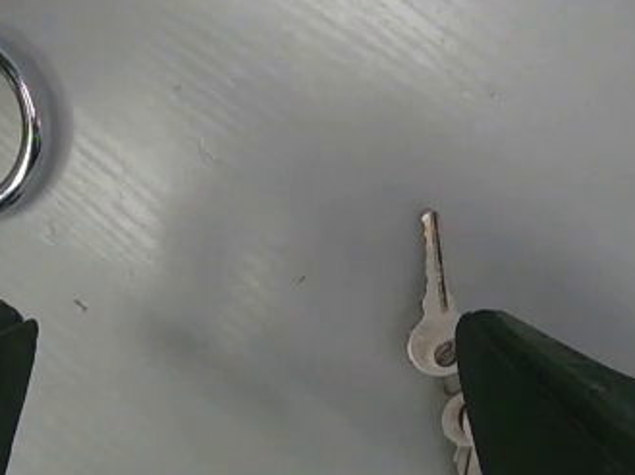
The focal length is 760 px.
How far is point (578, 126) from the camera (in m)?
0.188
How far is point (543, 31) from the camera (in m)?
0.186
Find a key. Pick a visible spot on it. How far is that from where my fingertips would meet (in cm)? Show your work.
Where the fingertips would meet: at (241, 319), depth ≈ 14.9 cm
Key: at (433, 340), depth ≈ 20.0 cm
Forward = object depth − fingertip depth = 20.0 − 14.9 = 5.1 cm
Right of the fingertips ≈ 5.0 cm
Down from the fingertips ≈ 1.2 cm
Total distance = √(forward² + right² + down²) = √(5.1² + 5.0² + 1.2²) = 7.2 cm
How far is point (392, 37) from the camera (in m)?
0.191
